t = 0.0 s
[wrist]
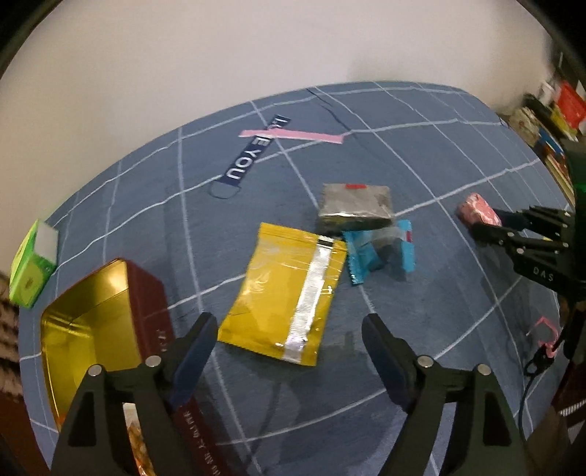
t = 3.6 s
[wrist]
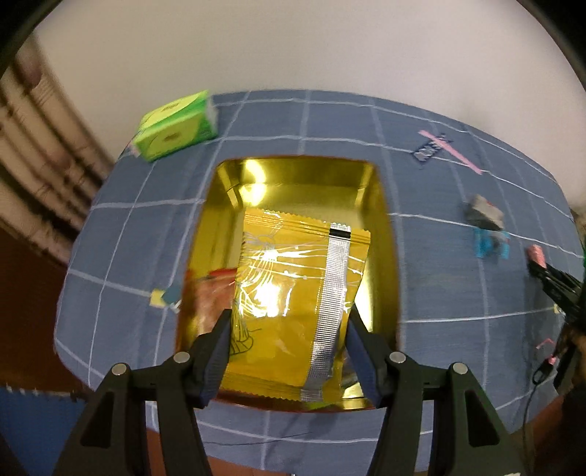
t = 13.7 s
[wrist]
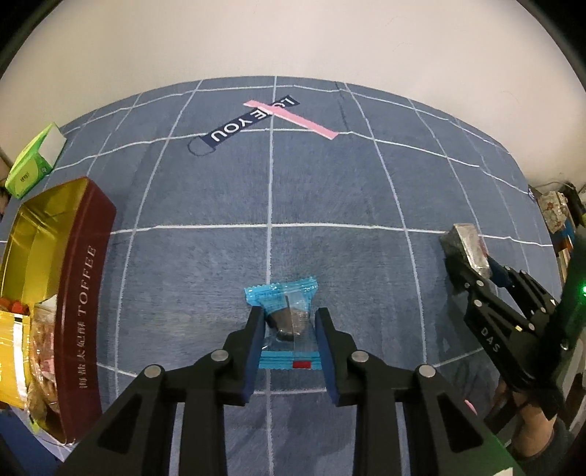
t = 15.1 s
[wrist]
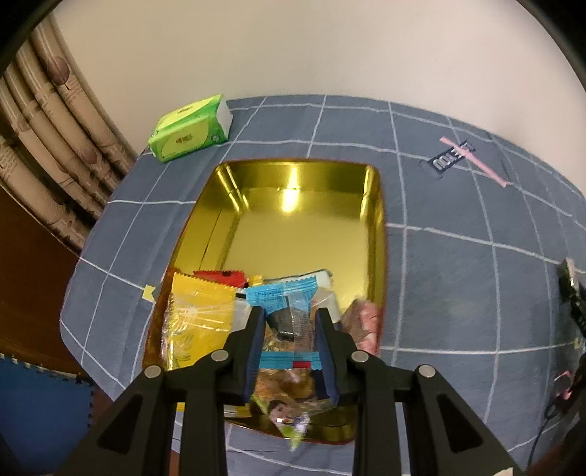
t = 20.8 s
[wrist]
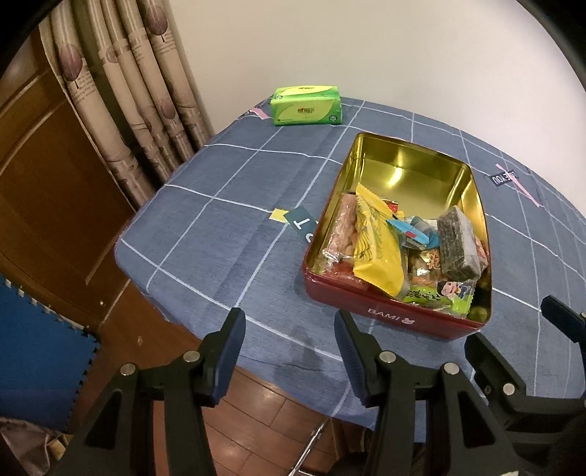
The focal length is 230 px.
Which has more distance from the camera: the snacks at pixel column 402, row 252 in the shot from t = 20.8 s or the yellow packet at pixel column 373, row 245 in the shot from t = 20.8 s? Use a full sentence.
Of the yellow packet at pixel column 373, row 245 in the shot from t = 20.8 s and the snacks at pixel column 402, row 252 in the shot from t = 20.8 s, the one farther from the camera is the snacks.
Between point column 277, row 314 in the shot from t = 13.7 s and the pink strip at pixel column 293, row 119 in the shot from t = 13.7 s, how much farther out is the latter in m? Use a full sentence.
From the viewpoint, the pink strip at pixel column 293, row 119 in the shot from t = 13.7 s is farther than point column 277, row 314 in the shot from t = 13.7 s by approximately 0.112 m.
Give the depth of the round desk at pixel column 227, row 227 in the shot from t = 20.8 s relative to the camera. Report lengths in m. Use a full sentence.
Along the camera's viewing axis, the round desk at pixel column 227, row 227 in the shot from t = 20.8 s is 0.269 m out.
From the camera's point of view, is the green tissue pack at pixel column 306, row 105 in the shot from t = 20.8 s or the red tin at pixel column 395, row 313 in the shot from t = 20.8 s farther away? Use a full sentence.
When the red tin at pixel column 395, row 313 in the shot from t = 20.8 s and the green tissue pack at pixel column 306, row 105 in the shot from t = 20.8 s are compared by camera distance, the farther is the green tissue pack.
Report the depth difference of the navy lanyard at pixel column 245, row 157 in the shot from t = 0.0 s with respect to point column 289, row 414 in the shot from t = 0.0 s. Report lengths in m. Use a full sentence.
From the viewpoint, the navy lanyard at pixel column 245, row 157 in the shot from t = 0.0 s is farther than point column 289, row 414 in the shot from t = 0.0 s by approximately 0.113 m.
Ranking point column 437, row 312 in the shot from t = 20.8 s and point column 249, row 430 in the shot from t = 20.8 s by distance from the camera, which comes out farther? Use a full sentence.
Between point column 437, row 312 in the shot from t = 20.8 s and point column 249, row 430 in the shot from t = 20.8 s, the greater distance from the camera belongs to point column 249, row 430 in the shot from t = 20.8 s.
